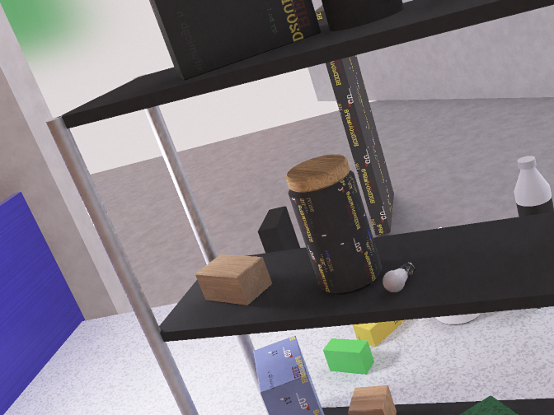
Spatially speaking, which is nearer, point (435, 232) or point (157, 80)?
point (157, 80)

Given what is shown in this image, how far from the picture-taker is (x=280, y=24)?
635mm

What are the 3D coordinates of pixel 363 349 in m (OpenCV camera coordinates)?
(0.137, 0.225, 1.009)

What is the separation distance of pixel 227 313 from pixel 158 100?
26.2 cm

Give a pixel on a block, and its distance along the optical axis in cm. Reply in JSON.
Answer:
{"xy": [349, 356], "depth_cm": 101.5}

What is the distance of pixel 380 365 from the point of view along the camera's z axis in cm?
102.4

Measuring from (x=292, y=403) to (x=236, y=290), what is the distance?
0.539 feet

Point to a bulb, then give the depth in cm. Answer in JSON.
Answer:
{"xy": [397, 277], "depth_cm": 65.3}

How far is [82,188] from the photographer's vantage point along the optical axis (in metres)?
0.685

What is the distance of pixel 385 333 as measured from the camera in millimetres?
1085

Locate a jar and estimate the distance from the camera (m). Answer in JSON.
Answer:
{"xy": [334, 224], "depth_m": 0.658}

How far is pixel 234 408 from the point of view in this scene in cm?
104.8

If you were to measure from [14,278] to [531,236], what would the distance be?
1088 millimetres

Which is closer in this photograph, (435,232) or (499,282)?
(499,282)

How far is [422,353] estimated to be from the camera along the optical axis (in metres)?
1.015

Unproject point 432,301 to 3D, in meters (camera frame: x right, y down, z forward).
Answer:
(0.153, 0.093, 0.626)

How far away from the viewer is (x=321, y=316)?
0.669 m

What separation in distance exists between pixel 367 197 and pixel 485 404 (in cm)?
217.3

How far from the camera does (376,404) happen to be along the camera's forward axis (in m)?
0.846
